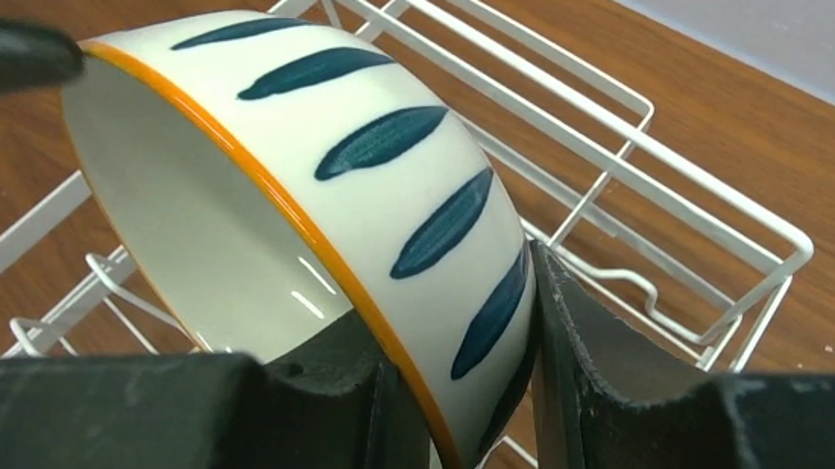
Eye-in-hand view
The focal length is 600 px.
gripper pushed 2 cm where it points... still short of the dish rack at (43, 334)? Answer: Yes.
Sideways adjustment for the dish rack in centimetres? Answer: left by 20.7
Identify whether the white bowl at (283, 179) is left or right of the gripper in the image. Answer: left
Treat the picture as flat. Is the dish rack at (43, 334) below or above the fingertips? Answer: Below.
